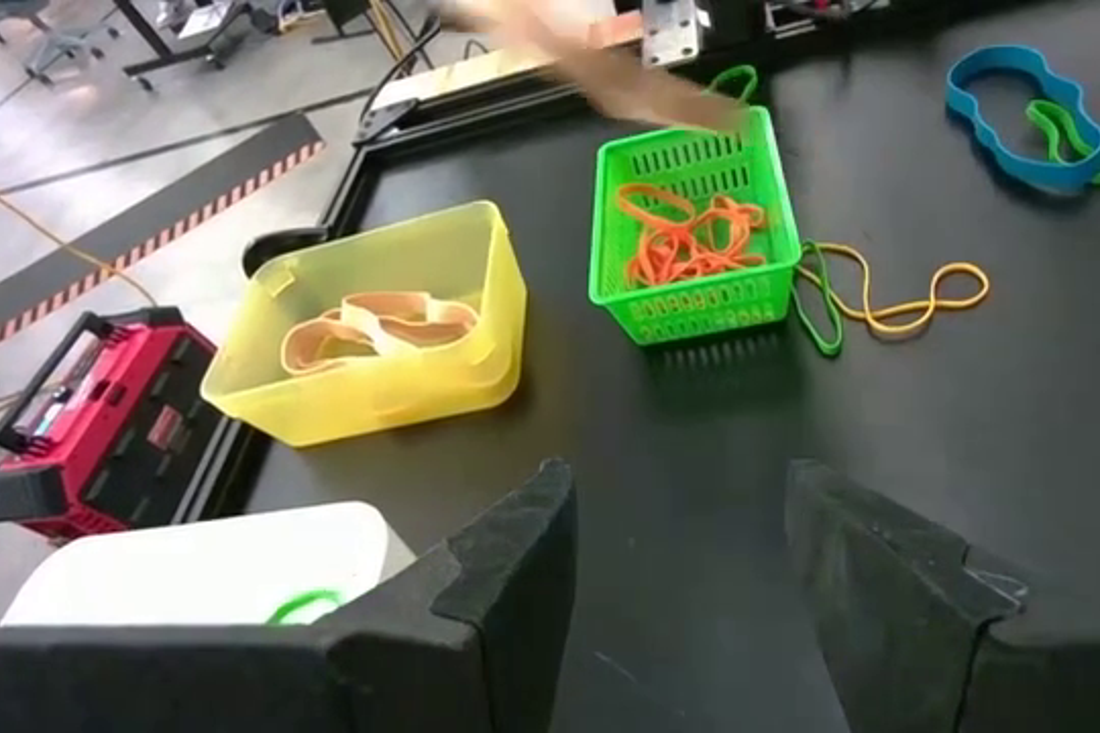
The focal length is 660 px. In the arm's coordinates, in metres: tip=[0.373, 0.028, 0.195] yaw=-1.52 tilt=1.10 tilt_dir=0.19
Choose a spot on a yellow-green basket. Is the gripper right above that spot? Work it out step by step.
Yellow-green basket: pixel (377, 328)
Going straight down, the gripper lands: below the picture
Error right in the picture ≈ -0.224 m
Error up in the picture ≈ 0.252 m
Picture right, in the arm's axes = (cos(yaw), sin(yaw)) = (cos(-1.52), sin(-1.52)) = (0.051, -0.999)
Picture up, in the arm's axes = (-sin(yaw), cos(yaw)) = (0.999, 0.051)
Move = error right × picture right + error up × picture up = -0.224 × (0.051, -0.999) + 0.252 × (0.999, 0.051) = (0.240, 0.237) m
Goal = tip + move = (0.373, 0.028) + (0.240, 0.237) = (0.613, 0.265) m
Distance to move = √(0.240² + 0.237²) = 0.337 m
Lined up (within 0.02 m)? 0.337 ≥ 0.02, so no
